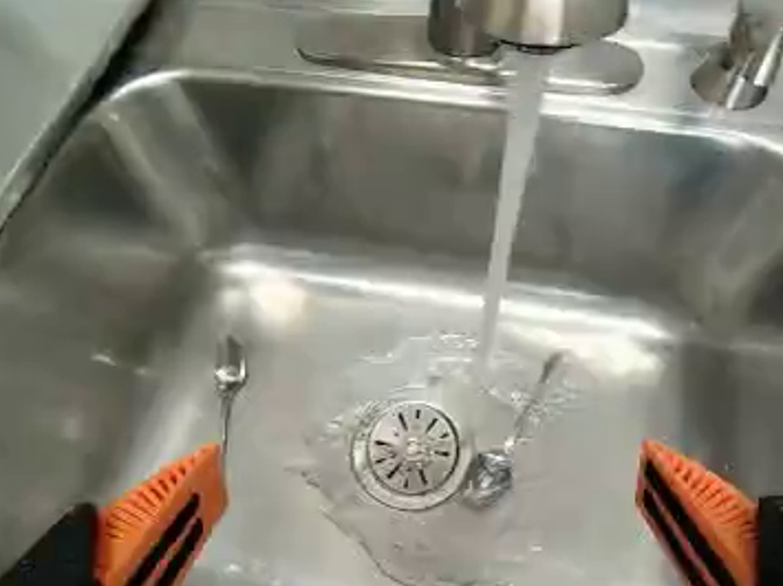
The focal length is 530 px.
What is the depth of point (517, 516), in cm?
46.4
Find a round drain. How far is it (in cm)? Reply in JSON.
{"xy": [409, 439], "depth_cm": 49.5}
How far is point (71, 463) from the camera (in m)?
0.40
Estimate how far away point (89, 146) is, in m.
0.37
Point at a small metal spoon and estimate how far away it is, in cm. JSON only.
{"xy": [490, 468], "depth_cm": 48.0}
